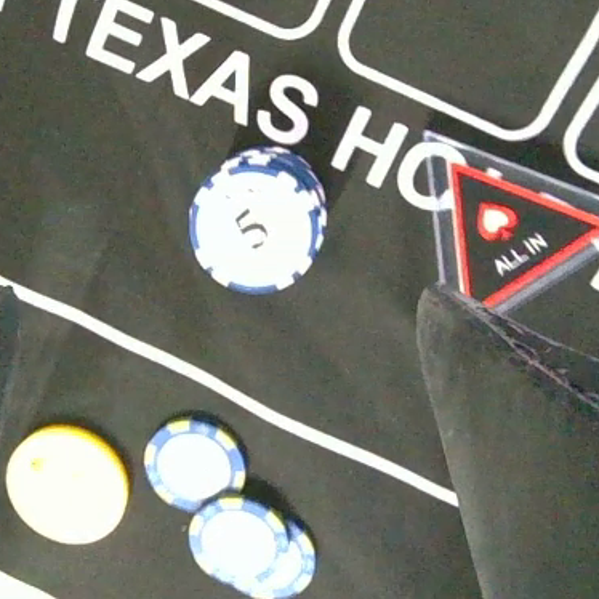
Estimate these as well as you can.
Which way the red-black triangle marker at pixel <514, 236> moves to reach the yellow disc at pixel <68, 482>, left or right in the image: left.
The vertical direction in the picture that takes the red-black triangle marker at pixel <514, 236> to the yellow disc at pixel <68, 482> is down.
